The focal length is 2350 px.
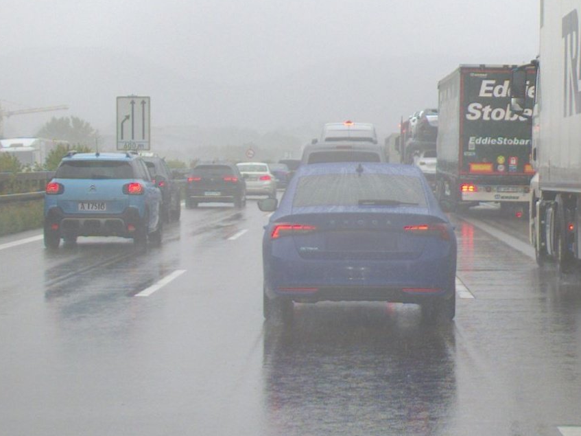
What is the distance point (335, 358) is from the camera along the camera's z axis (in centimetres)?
2027

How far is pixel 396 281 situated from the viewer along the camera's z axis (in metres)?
20.2

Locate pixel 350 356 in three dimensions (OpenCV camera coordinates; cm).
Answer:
(51, 119, 2026)

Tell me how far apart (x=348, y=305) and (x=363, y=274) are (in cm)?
30

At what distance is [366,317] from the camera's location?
66.5ft

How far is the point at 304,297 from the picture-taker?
20279mm

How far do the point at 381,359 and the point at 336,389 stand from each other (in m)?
0.47

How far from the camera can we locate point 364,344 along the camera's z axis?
20327 mm

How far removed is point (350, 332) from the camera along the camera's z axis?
20.3 meters

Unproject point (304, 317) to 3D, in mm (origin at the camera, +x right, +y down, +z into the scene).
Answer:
(128, 859, 20386)

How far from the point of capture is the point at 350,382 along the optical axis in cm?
2025

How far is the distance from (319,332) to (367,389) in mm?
644

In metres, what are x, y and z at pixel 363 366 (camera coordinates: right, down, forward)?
(0.64, 1.28, 20.32)

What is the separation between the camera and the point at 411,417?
801 inches

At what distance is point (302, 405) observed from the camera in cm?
2031
